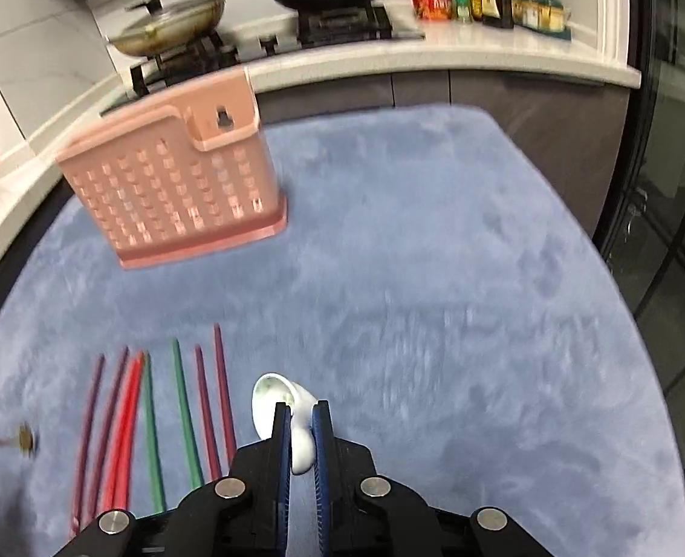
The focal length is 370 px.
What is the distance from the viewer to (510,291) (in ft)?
0.877

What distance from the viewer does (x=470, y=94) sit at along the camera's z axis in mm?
680

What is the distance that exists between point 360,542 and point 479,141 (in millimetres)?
459

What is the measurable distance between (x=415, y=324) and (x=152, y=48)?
2.951 ft

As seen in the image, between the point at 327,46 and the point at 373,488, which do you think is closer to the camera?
the point at 373,488

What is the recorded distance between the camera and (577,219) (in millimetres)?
927

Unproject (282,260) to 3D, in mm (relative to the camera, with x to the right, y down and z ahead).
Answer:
(-51, -16, 320)

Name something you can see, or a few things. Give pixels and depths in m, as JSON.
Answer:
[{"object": "white ceramic spoon", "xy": [302, 449], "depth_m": 0.166}, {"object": "mat", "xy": [441, 299], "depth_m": 0.270}]

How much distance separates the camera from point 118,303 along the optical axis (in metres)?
0.316

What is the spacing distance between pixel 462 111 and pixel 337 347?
421 mm

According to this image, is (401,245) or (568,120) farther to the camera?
(568,120)

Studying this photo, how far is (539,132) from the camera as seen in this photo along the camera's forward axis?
737 millimetres

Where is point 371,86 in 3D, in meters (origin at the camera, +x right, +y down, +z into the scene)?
(0.064, -0.376, 0.664)

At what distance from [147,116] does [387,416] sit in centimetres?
27.5

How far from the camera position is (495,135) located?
438 millimetres

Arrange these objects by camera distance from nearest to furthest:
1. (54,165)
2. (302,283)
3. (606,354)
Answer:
1. (606,354)
2. (302,283)
3. (54,165)

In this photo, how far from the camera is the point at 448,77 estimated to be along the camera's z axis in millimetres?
654

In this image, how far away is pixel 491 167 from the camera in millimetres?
383
